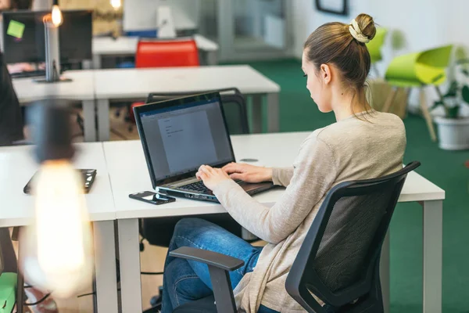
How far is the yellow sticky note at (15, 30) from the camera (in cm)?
490.2
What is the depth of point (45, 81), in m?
4.754
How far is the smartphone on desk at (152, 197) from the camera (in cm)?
230.1
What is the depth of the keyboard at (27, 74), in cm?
496.1
